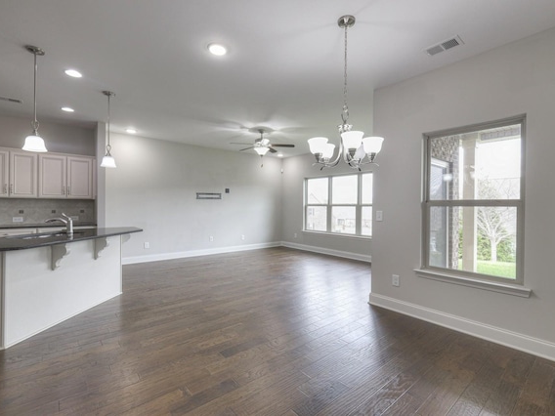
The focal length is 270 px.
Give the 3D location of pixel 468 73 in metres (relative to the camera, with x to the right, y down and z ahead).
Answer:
(2.01, -1.42, 2.79)

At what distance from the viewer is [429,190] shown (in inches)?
125

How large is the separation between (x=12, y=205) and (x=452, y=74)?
7.14 meters

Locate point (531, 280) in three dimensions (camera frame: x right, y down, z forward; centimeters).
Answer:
(233, 67, 242)

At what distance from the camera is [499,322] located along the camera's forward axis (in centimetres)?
258

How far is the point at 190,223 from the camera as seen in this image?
277 inches

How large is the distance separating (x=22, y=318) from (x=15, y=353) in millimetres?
369

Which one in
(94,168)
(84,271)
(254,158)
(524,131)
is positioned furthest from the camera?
(254,158)

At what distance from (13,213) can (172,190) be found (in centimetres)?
281

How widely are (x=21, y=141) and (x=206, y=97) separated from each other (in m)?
3.73

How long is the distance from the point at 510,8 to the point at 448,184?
5.38 ft

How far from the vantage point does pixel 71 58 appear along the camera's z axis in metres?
2.99

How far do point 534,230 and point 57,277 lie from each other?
16.1ft

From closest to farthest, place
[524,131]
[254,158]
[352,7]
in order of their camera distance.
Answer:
1. [352,7]
2. [524,131]
3. [254,158]

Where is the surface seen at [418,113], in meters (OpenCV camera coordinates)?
(1.69, -1.12, 3.18)

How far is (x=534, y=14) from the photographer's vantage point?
6.99ft

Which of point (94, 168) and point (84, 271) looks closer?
point (84, 271)

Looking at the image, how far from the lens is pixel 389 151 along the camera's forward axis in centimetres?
344

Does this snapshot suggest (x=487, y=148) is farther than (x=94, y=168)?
No

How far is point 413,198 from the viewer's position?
127 inches

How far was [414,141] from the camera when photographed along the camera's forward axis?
321 centimetres

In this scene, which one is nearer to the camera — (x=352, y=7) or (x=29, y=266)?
(x=352, y=7)

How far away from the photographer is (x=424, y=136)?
124 inches
